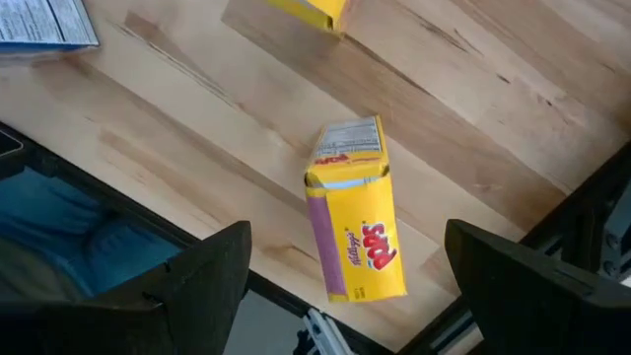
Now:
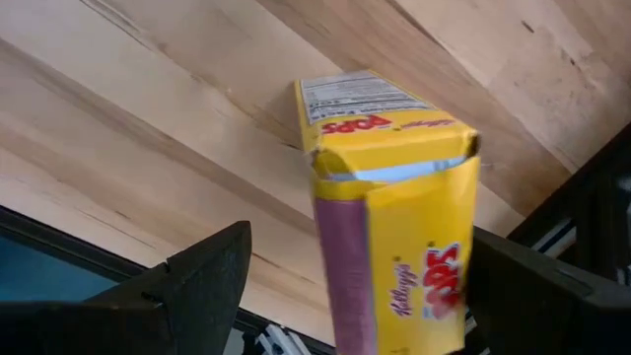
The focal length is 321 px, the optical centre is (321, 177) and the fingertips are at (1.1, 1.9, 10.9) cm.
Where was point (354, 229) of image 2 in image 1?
[324, 214]
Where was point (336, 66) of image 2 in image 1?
[355, 114]
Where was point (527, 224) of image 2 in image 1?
[529, 238]
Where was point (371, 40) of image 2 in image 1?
[379, 96]
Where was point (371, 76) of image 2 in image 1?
[372, 123]
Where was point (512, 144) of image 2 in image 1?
[504, 169]
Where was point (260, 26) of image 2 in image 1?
[303, 89]
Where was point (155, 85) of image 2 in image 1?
[235, 129]
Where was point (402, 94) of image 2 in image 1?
[375, 138]
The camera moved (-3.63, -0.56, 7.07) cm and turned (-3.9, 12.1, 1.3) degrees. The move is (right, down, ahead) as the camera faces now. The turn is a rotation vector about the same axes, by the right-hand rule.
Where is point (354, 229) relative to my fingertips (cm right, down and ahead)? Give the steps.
In image 1: (324, 214)
Lens distortion: small
Corrected for the turn = (324, 214) rotated by (3.9, -12.1, -1.3) degrees = (256, 193)
Disparity in x = 256 − 354 = -98 px
Pixels from centre = 256 − 321 = -65 px
Depth = (focal length × move right − pixels from centre × move ahead) / disparity = (321 × (-3.63) − (-65) × 7.07) / (-98) = (-1165.23 − (-459.55)) / (-98) = -705.68 / (-98) = 7.2 cm
Right of the camera = (x − centre x) × depth / focal length = (354 − 321) × 7.2 / 321 = 0.7 cm
Down from the camera = (y − centre y) × depth / focal length = (229 − 177) × 7.2 / 321 = 1.2 cm
From the fingertips = (right, down, depth) − fingertips = (0.7, 1.2, 7.2) − (1.1, 1.9, 10.9) = (-0.4, -0.7, -3.7) cm
Would closing now pinch that exact spot? no
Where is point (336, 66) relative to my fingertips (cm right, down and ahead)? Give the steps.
In image 1: (355, 114)
Lens distortion: small
Corrected for the turn = (355, 114) rotated by (3.9, -12.1, -1.3) degrees = (285, 91)
Disparity in x = 285 − 336 = -51 px
Pixels from centre = 285 − 321 = -36 px
Depth = (focal length × move right − pixels from centre × move ahead) / disparity = (321 × (-3.63) − (-36) × 7.07) / (-51) = (-1165.23 − (-254.52)) / (-51) = -910.71 / (-51) = 17.9 cm
Right of the camera = (x − centre x) × depth / focal length = (336 − 321) × 17.9 / 321 = 0.8 cm
Down from the camera = (y − centre y) × depth / focal length = (66 − 177) × 17.9 / 321 = -6.2 cm
From the fingertips = (right, down, depth) − fingertips = (0.8, -6.2, 17.9) − (1.1, 1.9, 10.9) = (-0.3, -8.1, 7.0) cm
Would closing now pinch that exact spot? no
